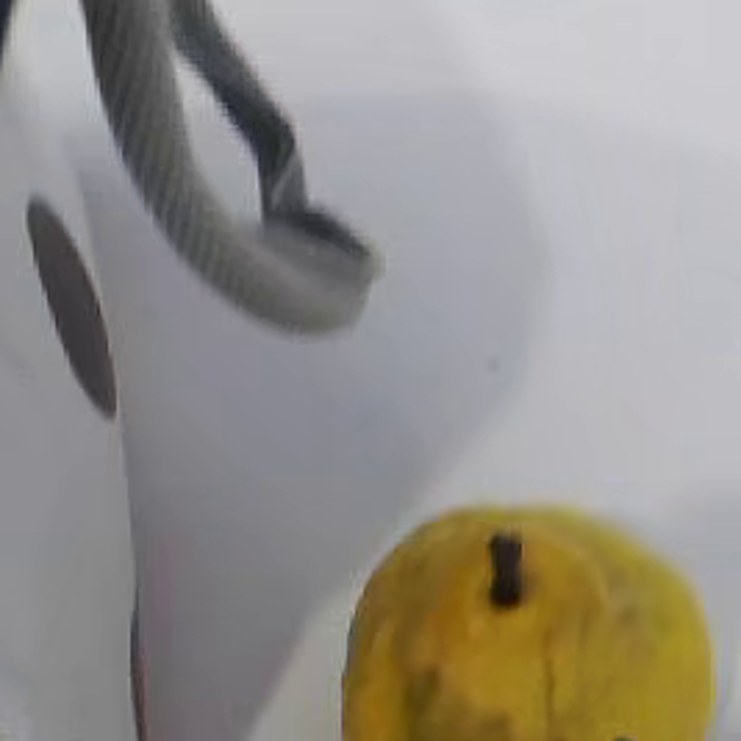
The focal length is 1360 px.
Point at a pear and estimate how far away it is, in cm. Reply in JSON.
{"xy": [523, 689], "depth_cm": 21.2}
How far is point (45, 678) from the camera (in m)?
0.216
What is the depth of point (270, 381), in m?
0.354
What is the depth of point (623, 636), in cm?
22.6
